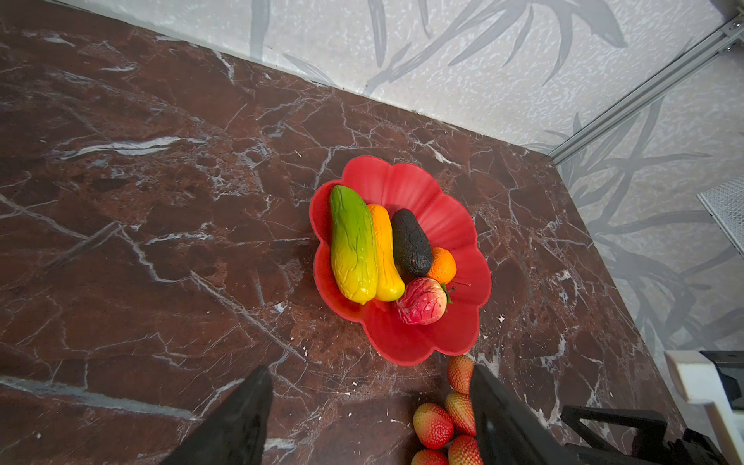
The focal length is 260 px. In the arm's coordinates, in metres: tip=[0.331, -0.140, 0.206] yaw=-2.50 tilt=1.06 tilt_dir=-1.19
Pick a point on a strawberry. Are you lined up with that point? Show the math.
Strawberry: pixel (461, 365)
Going straight down, the gripper lands at: (281, 392)
Gap right in the picture ≈ 0.187 m
Gap up in the picture ≈ 0.024 m
Picture right, in the arm's axes = (cos(yaw), sin(yaw)) = (cos(-2.50), sin(-2.50)) = (-0.801, -0.598)
Picture up, in the arm's axes = (-sin(yaw), cos(yaw)) = (0.598, -0.801)
Move = gap right · picture right + gap up · picture up = 0.187 · (-0.801, -0.598) + 0.024 · (0.598, -0.801) = (-0.135, -0.131) m
Goal = tip + move = (0.331, -0.140) + (-0.135, -0.131) = (0.196, -0.271) m
Distance to move = √((-0.135)² + (-0.131)²) = 0.188 m
Lined up (within 0.02 m)? 0.188 ≥ 0.02, so no
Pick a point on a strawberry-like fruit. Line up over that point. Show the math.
Strawberry-like fruit: pixel (432, 422)
Going straight down, the gripper lands at: (281, 392)
Gap right in the picture ≈ 0.152 m
Gap up in the picture ≈ -0.026 m
Picture right, in the arm's axes = (cos(yaw), sin(yaw)) = (cos(-2.50), sin(-2.50)) = (-0.801, -0.598)
Picture up, in the arm's axes = (-sin(yaw), cos(yaw)) = (0.598, -0.801)
Move = gap right · picture right + gap up · picture up = 0.152 · (-0.801, -0.598) + (-0.026) · (0.598, -0.801) = (-0.137, -0.070) m
Goal = tip + move = (0.331, -0.140) + (-0.137, -0.070) = (0.194, -0.210) m
Distance to move = √((-0.137)² + (-0.070)²) = 0.154 m
Already lined up (within 0.02 m)? 0.154 ≥ 0.02, so no
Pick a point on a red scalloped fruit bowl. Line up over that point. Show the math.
Red scalloped fruit bowl: pixel (401, 186)
Going straight down, the gripper lands at: (281, 392)
Gap right in the picture ≈ 0.128 m
Gap up in the picture ≈ 0.249 m
Picture right, in the arm's axes = (cos(yaw), sin(yaw)) = (cos(-2.50), sin(-2.50)) = (-0.801, -0.598)
Picture up, in the arm's axes = (-sin(yaw), cos(yaw)) = (0.598, -0.801)
Move = gap right · picture right + gap up · picture up = 0.128 · (-0.801, -0.598) + 0.249 · (0.598, -0.801) = (0.046, -0.276) m
Goal = tip + move = (0.331, -0.140) + (0.046, -0.276) = (0.377, -0.416) m
Distance to move = √(0.046² + (-0.276)²) = 0.280 m
Already lined up (within 0.02 m)? 0.280 ≥ 0.02, so no
